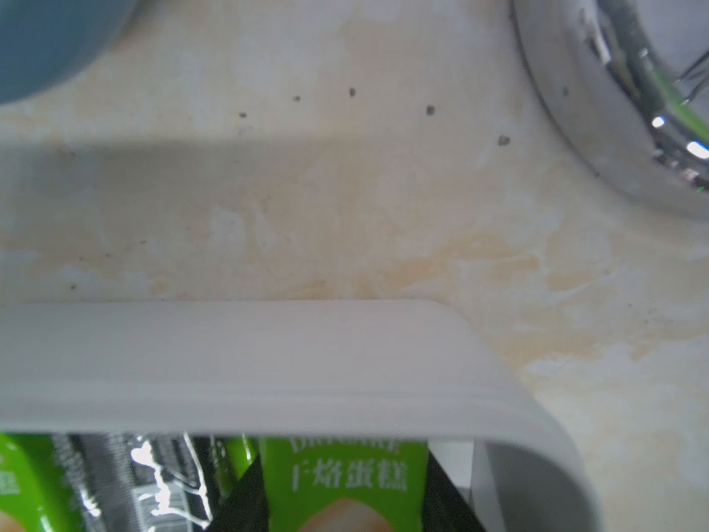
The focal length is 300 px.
Taking depth into account, the point at (x=377, y=61) and the point at (x=233, y=63) are 4.1 centimetres apart.
In this image, the depth of the point at (x=377, y=61) is roughly 8.6 centimetres.
In camera coordinates, the green cookie packet near (x=346, y=488) has a depth of 6.9 centimetres.
From the viewpoint of this photo, the point at (x=395, y=251) is 9.6 centimetres away.
Judging by eye, the point at (x=638, y=400) is 10.4 centimetres from the camera.
The distance from the camera to the point at (x=171, y=99) is 8.9 centimetres.
